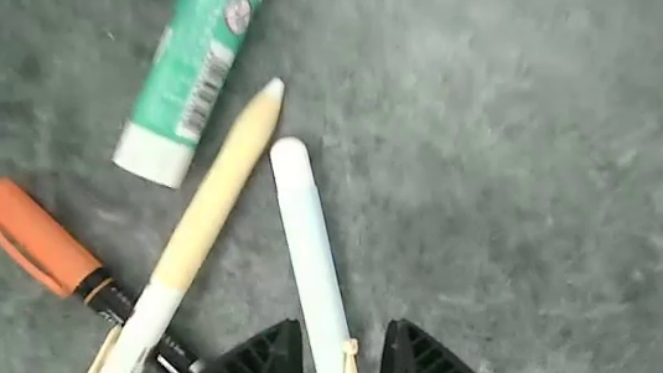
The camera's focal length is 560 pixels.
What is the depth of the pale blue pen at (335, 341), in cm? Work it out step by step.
Actual span ≈ 1.2 cm
Edges: (311, 347), (351, 338)
Span in pixels = √((351 - 311)² + (347 - 338)²) = 41 px
Distance from the camera = focal length · actual span / span in pixels = 560 · 1.2 / 41 = 16.4 cm
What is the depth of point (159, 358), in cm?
16.4
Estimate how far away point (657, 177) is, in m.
0.164
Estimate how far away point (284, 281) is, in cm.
16.9
